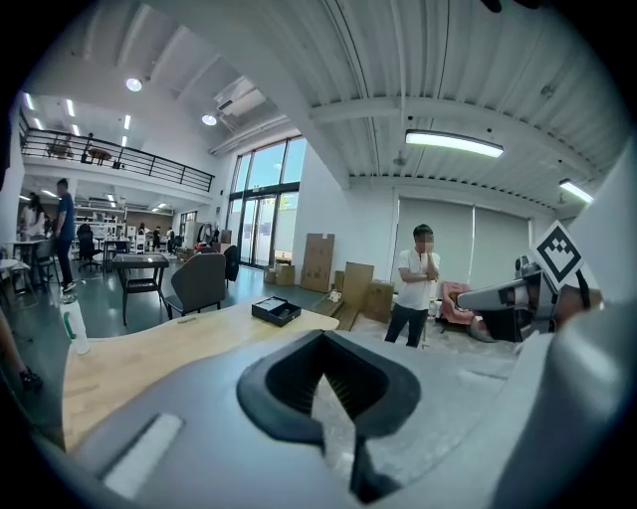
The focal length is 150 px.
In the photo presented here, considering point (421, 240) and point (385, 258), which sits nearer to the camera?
point (421, 240)

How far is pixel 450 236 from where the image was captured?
254.9cm

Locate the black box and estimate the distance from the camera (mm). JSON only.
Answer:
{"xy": [276, 310], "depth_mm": 988}

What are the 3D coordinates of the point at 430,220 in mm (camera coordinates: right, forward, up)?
(2314, 2688, 754)

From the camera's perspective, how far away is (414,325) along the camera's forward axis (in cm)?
136.7

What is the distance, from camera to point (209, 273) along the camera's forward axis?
0.910 m

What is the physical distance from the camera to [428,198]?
255.4cm

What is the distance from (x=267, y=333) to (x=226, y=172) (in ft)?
21.258

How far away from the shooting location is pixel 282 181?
4.178m

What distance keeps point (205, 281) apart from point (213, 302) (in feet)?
0.688

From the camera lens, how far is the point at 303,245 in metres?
3.590

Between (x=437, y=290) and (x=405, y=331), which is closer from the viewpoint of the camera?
(x=405, y=331)

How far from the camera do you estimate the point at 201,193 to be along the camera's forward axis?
482.6cm

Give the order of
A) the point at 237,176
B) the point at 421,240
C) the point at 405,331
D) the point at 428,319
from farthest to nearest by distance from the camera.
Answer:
the point at 237,176, the point at 428,319, the point at 405,331, the point at 421,240

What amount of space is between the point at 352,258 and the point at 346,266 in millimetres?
216

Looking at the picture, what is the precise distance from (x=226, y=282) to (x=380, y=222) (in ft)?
10.947

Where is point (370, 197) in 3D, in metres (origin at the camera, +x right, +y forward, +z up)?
(1.090, 2.996, 1.257)

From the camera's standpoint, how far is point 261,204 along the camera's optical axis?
14.820 feet
